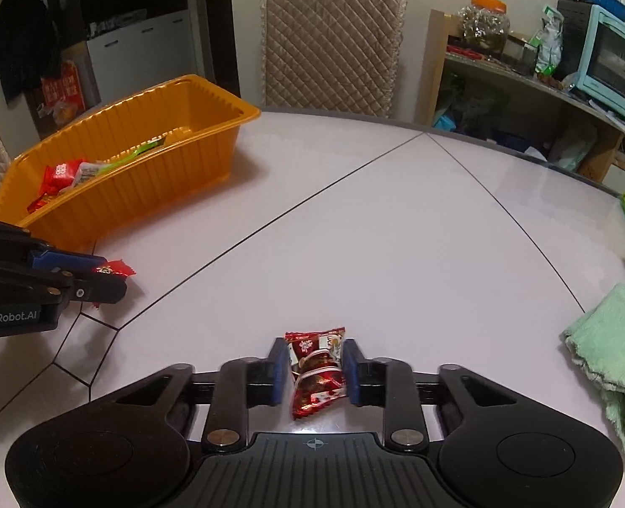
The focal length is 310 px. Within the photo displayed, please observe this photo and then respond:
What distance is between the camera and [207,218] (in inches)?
9.87

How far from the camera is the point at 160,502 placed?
34mm

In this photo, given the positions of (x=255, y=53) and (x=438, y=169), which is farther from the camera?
(x=255, y=53)

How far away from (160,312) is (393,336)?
0.150m

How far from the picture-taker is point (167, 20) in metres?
1.880

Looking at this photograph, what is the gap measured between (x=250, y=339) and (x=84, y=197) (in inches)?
6.59

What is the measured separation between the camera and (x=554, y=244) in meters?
0.232

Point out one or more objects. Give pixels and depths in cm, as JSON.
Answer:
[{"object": "shiny red snack packet", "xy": [317, 369], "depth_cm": 12.9}, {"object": "table", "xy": [358, 233], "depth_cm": 23.7}]

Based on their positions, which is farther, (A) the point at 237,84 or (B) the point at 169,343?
(A) the point at 237,84

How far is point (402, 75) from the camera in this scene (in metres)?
0.992

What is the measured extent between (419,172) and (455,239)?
0.096 meters

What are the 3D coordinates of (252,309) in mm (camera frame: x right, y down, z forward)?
(-37, 34, 192)

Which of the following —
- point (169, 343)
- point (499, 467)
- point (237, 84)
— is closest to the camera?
point (499, 467)

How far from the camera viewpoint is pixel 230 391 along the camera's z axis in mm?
73

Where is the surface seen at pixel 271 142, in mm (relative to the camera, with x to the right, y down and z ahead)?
(-46, -126, 337)

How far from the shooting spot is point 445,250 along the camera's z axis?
225 millimetres

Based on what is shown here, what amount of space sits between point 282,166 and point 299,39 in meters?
0.755

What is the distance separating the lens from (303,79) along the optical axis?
886 millimetres
